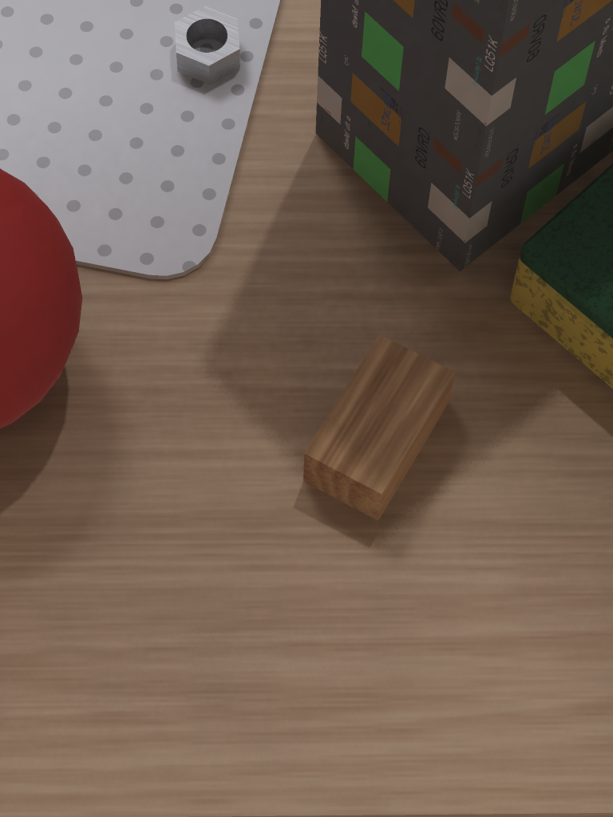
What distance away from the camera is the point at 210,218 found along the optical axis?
578 mm

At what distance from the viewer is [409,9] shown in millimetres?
497

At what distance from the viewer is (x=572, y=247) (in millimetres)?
542

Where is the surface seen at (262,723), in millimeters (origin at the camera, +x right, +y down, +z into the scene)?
(-11, 83, 514)

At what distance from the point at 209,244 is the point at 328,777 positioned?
0.532 ft

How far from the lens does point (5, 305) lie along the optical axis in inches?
19.52

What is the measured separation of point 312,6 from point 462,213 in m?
0.106

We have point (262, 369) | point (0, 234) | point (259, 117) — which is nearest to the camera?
point (0, 234)

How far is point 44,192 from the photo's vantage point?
22.85 inches

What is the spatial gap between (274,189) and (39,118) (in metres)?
0.075

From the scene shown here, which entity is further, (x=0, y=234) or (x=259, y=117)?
(x=259, y=117)

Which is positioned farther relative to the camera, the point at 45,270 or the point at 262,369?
the point at 262,369

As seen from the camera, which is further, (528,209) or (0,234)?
(528,209)

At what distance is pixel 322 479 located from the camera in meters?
0.536

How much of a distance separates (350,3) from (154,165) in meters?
0.093

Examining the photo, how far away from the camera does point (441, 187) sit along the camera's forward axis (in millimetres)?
547

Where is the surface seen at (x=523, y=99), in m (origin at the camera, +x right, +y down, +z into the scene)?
(0.056, -0.081, 0.509)

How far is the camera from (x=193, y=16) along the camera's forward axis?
0.596 m

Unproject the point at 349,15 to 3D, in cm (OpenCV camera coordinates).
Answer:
(1.2, -10.6, 52.6)

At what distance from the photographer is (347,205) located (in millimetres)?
583

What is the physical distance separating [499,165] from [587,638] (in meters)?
0.130

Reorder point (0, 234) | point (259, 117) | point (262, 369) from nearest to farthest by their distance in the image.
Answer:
point (0, 234)
point (262, 369)
point (259, 117)

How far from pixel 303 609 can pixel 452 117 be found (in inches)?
5.41
